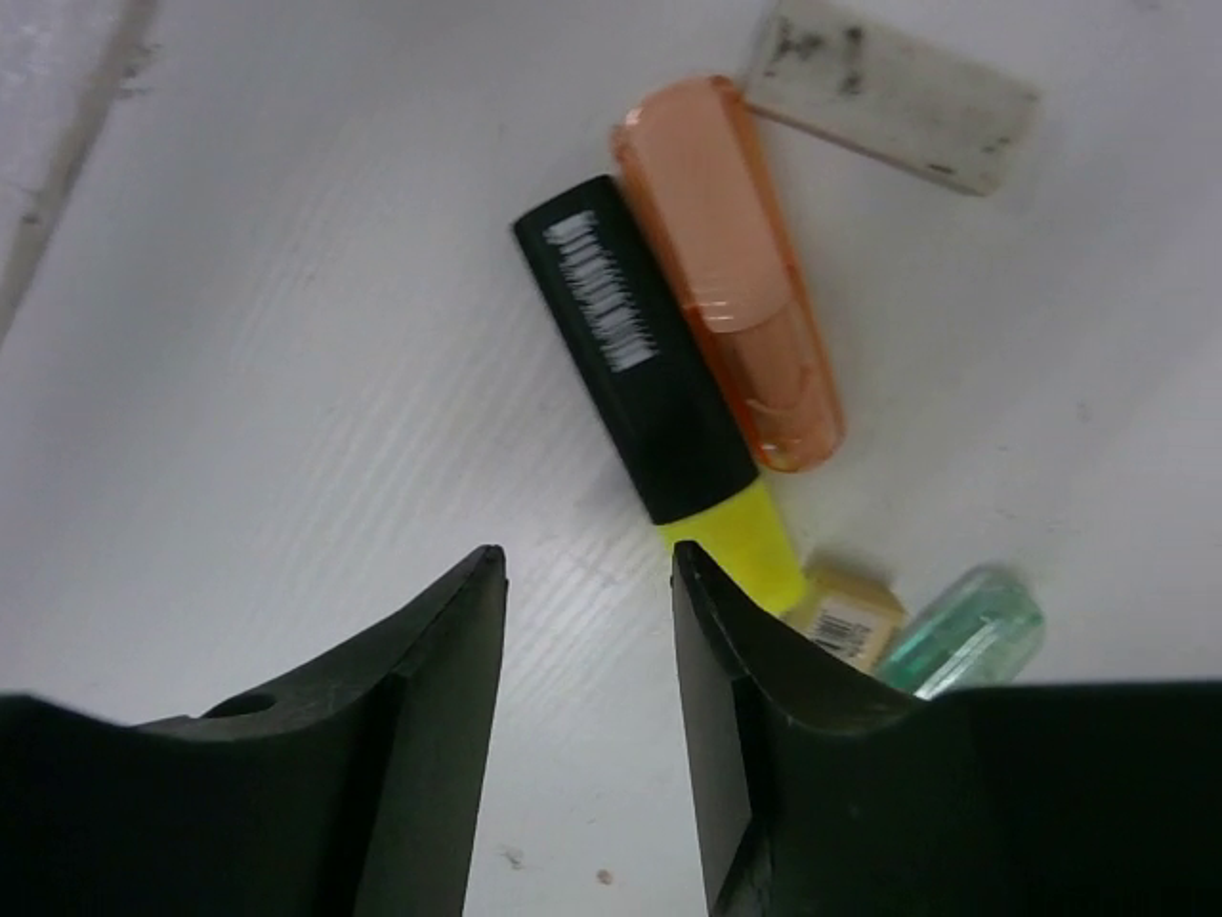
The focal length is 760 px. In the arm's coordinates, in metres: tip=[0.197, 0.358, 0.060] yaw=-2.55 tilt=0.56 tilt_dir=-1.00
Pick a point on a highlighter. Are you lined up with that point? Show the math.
Highlighter: pixel (673, 428)
Spot straight below the gripper: (591, 498)
Error right in the picture ≈ 0.019 m
Error up in the picture ≈ 0.021 m
Picture right, in the arm's axes = (cos(yaw), sin(yaw)) = (cos(-2.55), sin(-2.55)) = (-0.830, -0.558)
Picture up, in the arm's axes = (-sin(yaw), cos(yaw)) = (0.558, -0.830)
Move = error right × picture right + error up × picture up = 0.019 × (-0.830, -0.558) + 0.021 × (0.558, -0.830) = (-0.004, -0.028) m
New position = tip + move = (0.197, 0.358) + (-0.004, -0.028) = (0.193, 0.330) m
Length of the move = √((-0.004)² + (-0.028)²) = 0.028 m
Lined up (within 0.02 m)? 0.028 ≥ 0.02, so no
